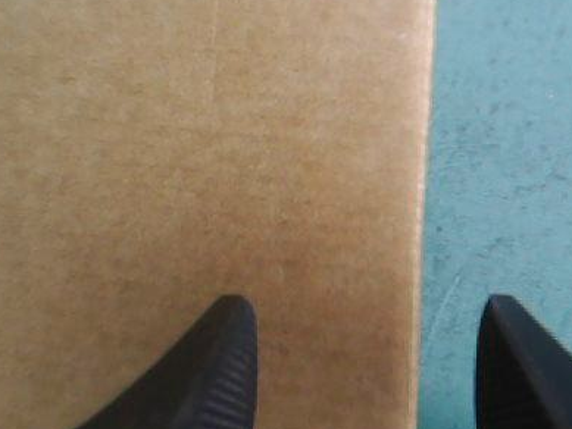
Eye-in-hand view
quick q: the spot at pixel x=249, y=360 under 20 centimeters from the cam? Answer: Yes.
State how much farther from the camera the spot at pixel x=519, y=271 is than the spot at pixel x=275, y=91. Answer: 11.1 centimeters.
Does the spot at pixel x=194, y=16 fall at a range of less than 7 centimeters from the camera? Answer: No.
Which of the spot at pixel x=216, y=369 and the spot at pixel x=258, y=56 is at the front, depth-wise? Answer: The spot at pixel x=216, y=369.
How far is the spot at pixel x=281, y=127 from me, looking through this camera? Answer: 13.9 centimeters.
